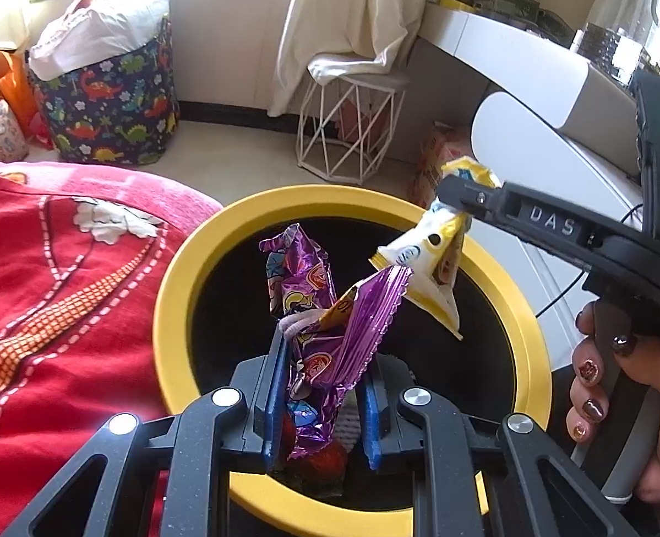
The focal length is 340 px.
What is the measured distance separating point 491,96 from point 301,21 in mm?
718

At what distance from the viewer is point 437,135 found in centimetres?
110.1

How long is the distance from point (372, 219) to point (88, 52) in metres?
0.993

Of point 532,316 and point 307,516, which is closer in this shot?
point 307,516

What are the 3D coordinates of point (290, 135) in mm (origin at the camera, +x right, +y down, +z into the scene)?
(-170, -575, 1391)

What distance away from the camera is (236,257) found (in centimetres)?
24.4

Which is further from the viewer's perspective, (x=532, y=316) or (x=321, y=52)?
(x=321, y=52)

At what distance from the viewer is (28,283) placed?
0.550 ft

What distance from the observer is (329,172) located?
4.036ft

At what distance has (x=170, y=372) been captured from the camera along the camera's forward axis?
148 millimetres

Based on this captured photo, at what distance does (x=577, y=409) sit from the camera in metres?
0.126

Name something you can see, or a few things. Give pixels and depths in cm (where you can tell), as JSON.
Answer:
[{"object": "red floral blanket", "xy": [15, 300]}, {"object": "yellow-rimmed black bin", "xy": [186, 289], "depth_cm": 18.9}, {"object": "purple snack wrapper", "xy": [329, 327], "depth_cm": 10.1}]

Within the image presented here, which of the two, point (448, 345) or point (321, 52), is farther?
point (321, 52)

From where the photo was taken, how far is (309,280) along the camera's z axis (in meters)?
0.113

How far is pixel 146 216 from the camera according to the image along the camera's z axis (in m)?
0.243

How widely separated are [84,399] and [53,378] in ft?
0.075

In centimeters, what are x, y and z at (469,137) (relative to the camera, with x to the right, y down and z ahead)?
(51.5, -47.2, 110.4)

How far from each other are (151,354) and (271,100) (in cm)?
136.6
